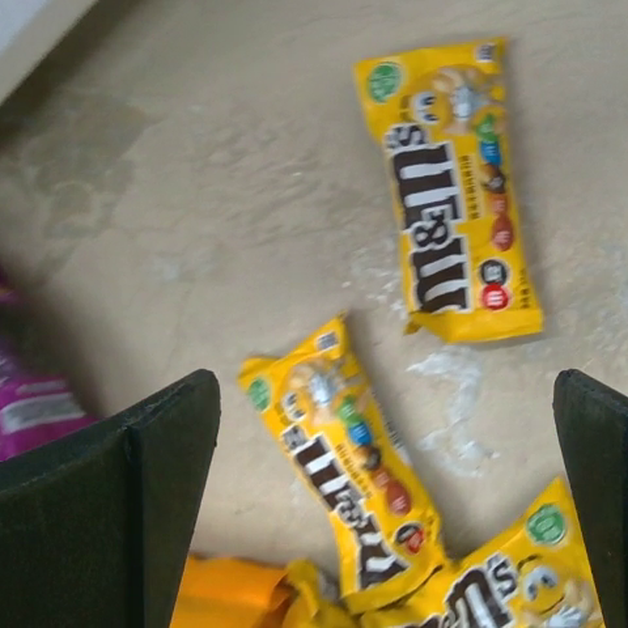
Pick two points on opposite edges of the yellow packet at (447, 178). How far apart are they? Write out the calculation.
Actual size ≈ 12.0 cm
Endpoints: (428, 49), (472, 341)
Apparent size = √((472 − 428)² + (341 − 49)²) = 295 px
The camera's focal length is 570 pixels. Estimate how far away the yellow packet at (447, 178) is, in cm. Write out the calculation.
Depth = focal length × actual size / apparent size = 570 × 12.0 / 295 = 23.2 cm
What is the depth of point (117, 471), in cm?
9.3
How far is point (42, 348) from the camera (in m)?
0.289
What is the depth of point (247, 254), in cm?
28.0
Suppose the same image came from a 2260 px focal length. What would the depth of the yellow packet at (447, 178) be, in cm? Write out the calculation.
Depth = focal length × actual size / apparent size = 2260 × 12.0 / 295 = 91.9 cm
